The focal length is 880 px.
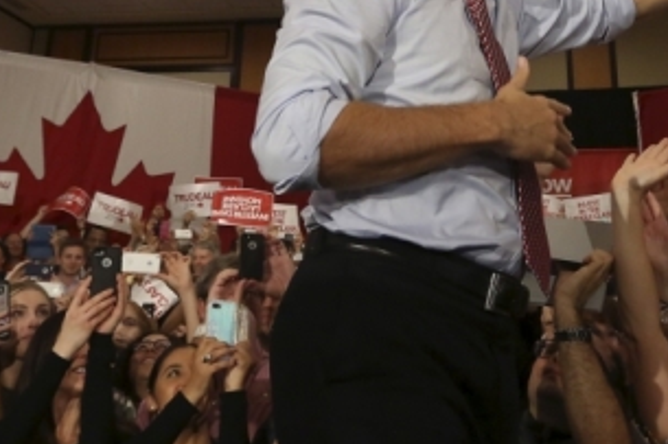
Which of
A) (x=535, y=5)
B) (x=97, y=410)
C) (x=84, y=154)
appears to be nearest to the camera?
(x=535, y=5)

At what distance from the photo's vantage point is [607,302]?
2239mm

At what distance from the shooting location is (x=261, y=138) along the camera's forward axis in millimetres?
821

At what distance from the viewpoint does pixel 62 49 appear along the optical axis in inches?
345

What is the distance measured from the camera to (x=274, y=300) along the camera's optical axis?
295cm

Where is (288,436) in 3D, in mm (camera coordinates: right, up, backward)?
(-35, -177, -778)

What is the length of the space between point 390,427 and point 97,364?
60.5 inches

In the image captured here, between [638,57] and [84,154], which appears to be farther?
[638,57]

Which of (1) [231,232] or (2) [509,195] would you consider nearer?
(2) [509,195]

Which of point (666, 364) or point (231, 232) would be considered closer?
point (666, 364)

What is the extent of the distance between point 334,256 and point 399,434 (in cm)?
17

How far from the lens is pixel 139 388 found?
8.79 feet

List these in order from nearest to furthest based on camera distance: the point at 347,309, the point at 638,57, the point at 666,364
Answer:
the point at 347,309
the point at 666,364
the point at 638,57

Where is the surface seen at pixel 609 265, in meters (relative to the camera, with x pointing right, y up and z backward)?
(0.52, -0.08, -1.61)

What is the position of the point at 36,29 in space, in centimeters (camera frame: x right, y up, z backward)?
(-278, 186, -883)

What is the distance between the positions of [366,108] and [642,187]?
1.97 ft

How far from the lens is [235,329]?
181 cm

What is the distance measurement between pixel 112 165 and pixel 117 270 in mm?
4260

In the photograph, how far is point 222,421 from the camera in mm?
2058

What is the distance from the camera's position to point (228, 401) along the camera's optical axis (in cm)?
207

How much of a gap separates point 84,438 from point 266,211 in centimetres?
256

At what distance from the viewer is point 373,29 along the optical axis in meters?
0.87

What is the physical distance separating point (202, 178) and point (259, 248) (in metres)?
3.54
